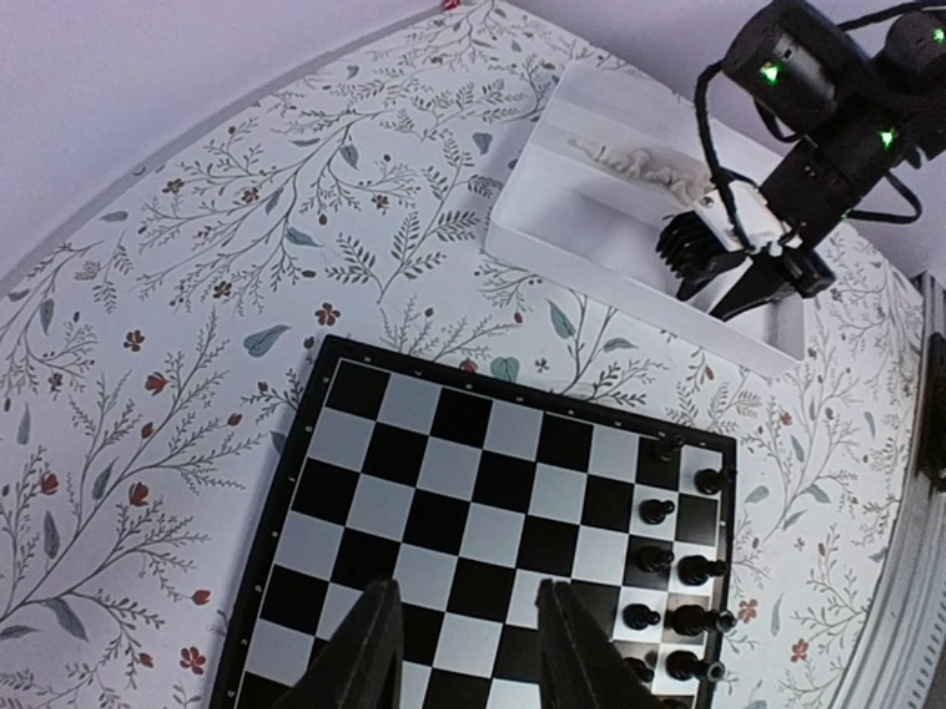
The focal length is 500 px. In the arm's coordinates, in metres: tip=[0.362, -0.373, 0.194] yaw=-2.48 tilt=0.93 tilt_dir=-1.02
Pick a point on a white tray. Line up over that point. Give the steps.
White tray: at (572, 222)
Spot straight below the gripper: (422, 593)
Error right in the image ≈ 0.110 m
Error up in the image ≈ 0.274 m
Image right, in the arm's axes = (cos(yaw), sin(yaw)) = (cos(-2.48), sin(-2.48)) = (-0.789, -0.614)
Image up, in the arm's axes = (-sin(yaw), cos(yaw)) = (0.614, -0.789)
Move = error right × image right + error up × image up = 0.110 × (-0.789, -0.614) + 0.274 × (0.614, -0.789) = (0.081, -0.284) m
Goal = tip + move = (0.362, -0.373) + (0.081, -0.284) = (0.443, -0.657) m
Distance to move = √(0.081² + (-0.284)²) = 0.295 m
Lined up to begin with (within 0.02 m)? 0.295 ≥ 0.02, so no
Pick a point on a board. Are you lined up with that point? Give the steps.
Board: at (464, 486)
Spot straight below the gripper: (422, 593)
Error right in the image ≈ 0.023 m
Error up in the image ≈ 0.061 m
Image right, in the arm's axes = (cos(yaw), sin(yaw)) = (cos(-2.48), sin(-2.48)) = (-0.789, -0.614)
Image up, in the arm's axes = (-sin(yaw), cos(yaw)) = (0.614, -0.789)
Move = error right × image right + error up × image up = 0.023 × (-0.789, -0.614) + 0.061 × (0.614, -0.789) = (0.019, -0.062) m
Goal = tip + move = (0.362, -0.373) + (0.019, -0.062) = (0.381, -0.435) m
Distance to move = √(0.019² + (-0.062)²) = 0.065 m
Lined up (within 0.02 m)? 0.065 ≥ 0.02, so no
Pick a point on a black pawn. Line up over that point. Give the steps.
Black pawn: at (695, 569)
Spot straight below the gripper: (422, 593)
Error right in the image ≈ 0.161 m
Error up in the image ≈ 0.006 m
Image right, in the arm's axes = (cos(yaw), sin(yaw)) = (cos(-2.48), sin(-2.48)) = (-0.789, -0.614)
Image up, in the arm's axes = (-sin(yaw), cos(yaw)) = (0.614, -0.789)
Move = error right × image right + error up × image up = 0.161 × (-0.789, -0.614) + 0.006 × (0.614, -0.789) = (-0.123, -0.104) m
Goal = tip + move = (0.362, -0.373) + (-0.123, -0.104) = (0.239, -0.477) m
Distance to move = √((-0.123)² + (-0.104)²) = 0.161 m
Lined up to begin with (within 0.02 m)? 0.161 ≥ 0.02, so no
